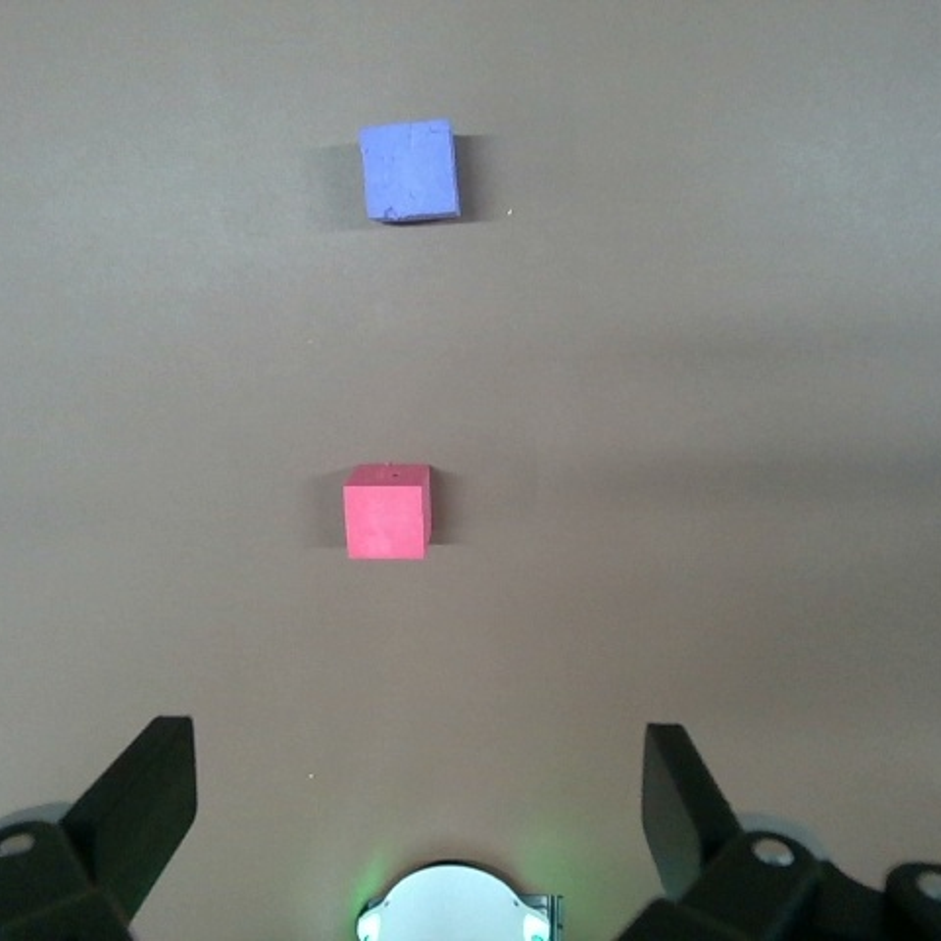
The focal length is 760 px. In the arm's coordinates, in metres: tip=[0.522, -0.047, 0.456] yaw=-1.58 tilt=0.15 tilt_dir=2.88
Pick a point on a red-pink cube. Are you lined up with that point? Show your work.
Red-pink cube: at (387, 512)
Spot straight below the gripper: (477, 420)
Gap right in the picture ≈ -0.068 m
Gap up in the picture ≈ -0.061 m
Picture right, in the arm's axes = (cos(yaw), sin(yaw)) = (cos(-1.58), sin(-1.58)) = (-0.009, -1.000)
Picture up, in the arm's axes = (-sin(yaw), cos(yaw)) = (1.000, -0.009)
Move = gap right * picture right + gap up * picture up = -0.068 * (-0.009, -1.000) + (-0.061) * (1.000, -0.009) = (-0.060, 0.069) m
Goal = tip + move = (0.522, -0.047) + (-0.060, 0.069) = (0.462, 0.022) m
Length of the move = sqrt((-0.060)^2 + 0.069^2) = 0.091 m
Lined up (within 0.02 m)? 0.091 >= 0.02, so no
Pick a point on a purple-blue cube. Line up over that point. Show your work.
Purple-blue cube: at (410, 171)
Spot straight below the gripper: (477, 420)
Gap right in the picture ≈ -0.041 m
Gap up in the picture ≈ 0.182 m
Picture right, in the arm's axes = (cos(yaw), sin(yaw)) = (cos(-1.58), sin(-1.58)) = (-0.009, -1.000)
Picture up, in the arm's axes = (-sin(yaw), cos(yaw)) = (1.000, -0.009)
Move = gap right * picture right + gap up * picture up = -0.041 * (-0.009, -1.000) + 0.182 * (1.000, -0.009) = (0.182, 0.039) m
Goal = tip + move = (0.522, -0.047) + (0.182, 0.039) = (0.704, -0.008) m
Length of the move = sqrt(0.182^2 + 0.039^2) = 0.186 m
Lined up already (within 0.02 m)? 0.186 >= 0.02, so no
